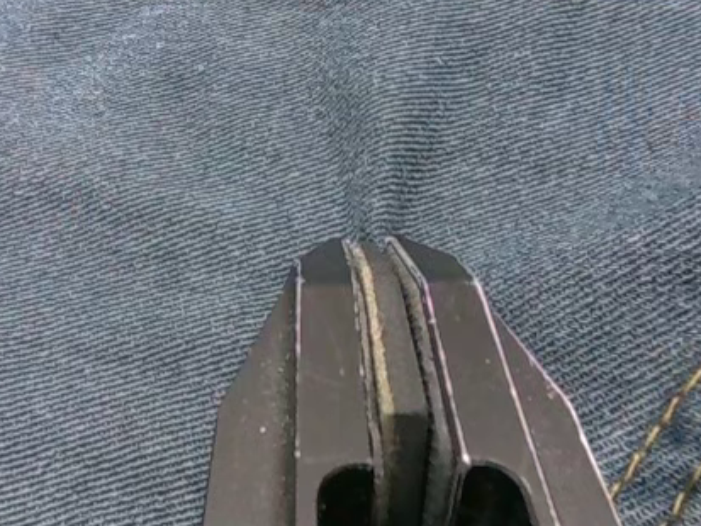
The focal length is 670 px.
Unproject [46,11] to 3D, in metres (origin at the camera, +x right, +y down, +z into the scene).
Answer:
(-0.059, -0.049, 0.126)

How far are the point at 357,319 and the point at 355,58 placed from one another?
0.058m

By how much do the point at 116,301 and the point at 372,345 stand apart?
5.1cm

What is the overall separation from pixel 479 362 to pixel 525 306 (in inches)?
1.00

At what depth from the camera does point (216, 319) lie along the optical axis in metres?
0.099

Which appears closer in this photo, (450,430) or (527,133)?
(450,430)

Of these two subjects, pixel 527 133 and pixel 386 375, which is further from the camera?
pixel 527 133

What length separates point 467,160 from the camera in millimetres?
100

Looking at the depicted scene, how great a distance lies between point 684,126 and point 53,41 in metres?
0.106

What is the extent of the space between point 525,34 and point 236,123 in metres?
0.048

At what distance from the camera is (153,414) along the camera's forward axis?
94 millimetres

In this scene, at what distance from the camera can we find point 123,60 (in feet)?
0.379

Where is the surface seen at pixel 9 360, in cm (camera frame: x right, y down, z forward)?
(-5.2, 1.5, 9.9)

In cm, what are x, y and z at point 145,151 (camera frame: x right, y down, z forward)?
(-3.4, -1.8, 10.9)

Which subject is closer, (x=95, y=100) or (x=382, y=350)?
(x=382, y=350)

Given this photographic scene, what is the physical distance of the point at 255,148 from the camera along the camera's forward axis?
0.108 metres

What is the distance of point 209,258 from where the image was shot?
10.3cm

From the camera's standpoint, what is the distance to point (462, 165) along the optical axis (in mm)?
100

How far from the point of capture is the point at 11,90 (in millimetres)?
117

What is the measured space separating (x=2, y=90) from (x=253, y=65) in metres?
0.046

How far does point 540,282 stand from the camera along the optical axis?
8.9 centimetres
